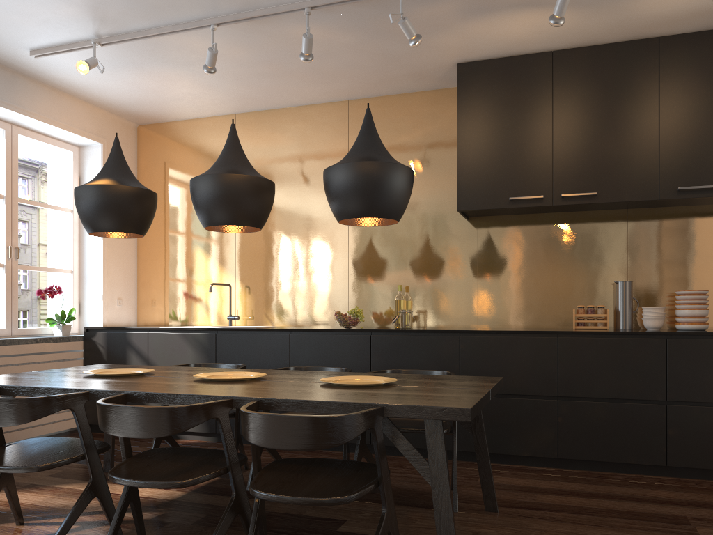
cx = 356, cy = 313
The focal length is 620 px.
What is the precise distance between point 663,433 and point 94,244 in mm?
4700

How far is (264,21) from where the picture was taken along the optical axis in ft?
12.4

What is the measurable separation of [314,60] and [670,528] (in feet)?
11.9

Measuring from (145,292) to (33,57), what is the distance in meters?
2.22

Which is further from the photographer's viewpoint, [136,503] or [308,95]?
[308,95]

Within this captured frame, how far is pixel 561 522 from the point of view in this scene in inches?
116

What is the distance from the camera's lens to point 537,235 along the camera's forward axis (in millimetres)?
4662

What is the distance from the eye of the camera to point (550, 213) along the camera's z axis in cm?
463

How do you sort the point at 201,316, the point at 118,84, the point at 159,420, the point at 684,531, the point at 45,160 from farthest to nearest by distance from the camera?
the point at 45,160 > the point at 201,316 > the point at 118,84 > the point at 684,531 > the point at 159,420

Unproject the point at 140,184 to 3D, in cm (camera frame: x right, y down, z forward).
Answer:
(-113, -68, 321)

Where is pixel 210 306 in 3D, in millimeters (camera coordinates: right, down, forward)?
(-1324, -63, 5587)

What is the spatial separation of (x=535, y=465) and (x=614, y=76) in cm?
261

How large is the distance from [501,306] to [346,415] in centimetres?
302

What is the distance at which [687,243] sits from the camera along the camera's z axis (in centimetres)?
433

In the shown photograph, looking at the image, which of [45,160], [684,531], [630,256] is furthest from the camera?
[45,160]

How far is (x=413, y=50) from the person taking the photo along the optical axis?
4187 mm

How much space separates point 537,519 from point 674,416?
4.37 ft

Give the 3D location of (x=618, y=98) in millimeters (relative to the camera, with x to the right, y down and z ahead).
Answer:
(1719, -1411, 4037)

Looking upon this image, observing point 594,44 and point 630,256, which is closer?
point 594,44

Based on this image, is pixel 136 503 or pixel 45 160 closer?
pixel 136 503

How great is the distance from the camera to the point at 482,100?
4328 mm

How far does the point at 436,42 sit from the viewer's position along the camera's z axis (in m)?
4.06

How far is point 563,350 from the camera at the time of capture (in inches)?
155
